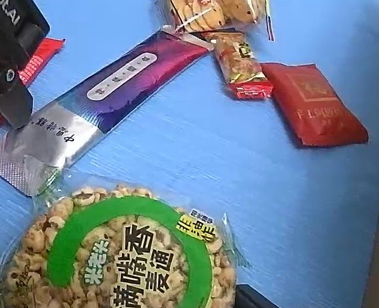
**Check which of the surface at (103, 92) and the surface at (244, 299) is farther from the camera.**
The surface at (103, 92)

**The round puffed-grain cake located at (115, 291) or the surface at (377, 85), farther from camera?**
The surface at (377, 85)

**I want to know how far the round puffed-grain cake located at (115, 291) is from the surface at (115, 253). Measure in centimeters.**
About 1.0cm

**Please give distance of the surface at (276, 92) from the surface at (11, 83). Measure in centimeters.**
About 15.6cm

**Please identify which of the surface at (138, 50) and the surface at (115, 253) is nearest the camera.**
The surface at (115, 253)

